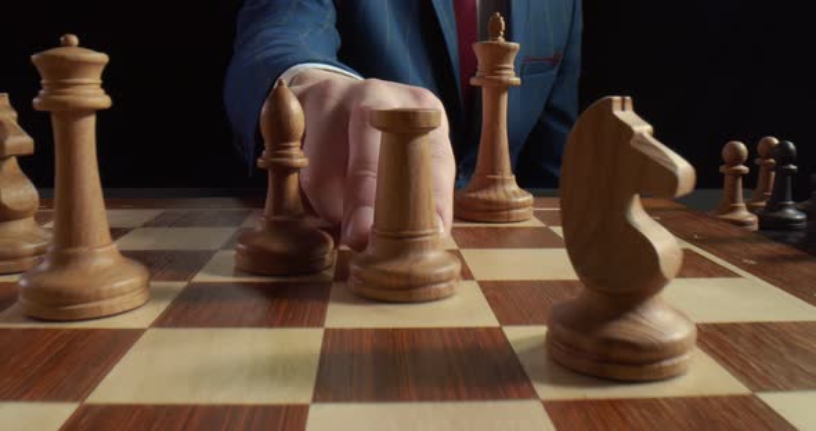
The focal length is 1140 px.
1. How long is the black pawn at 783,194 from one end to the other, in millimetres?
I'd say 49 mm.
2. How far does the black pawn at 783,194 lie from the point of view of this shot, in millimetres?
Roughly 630 mm.
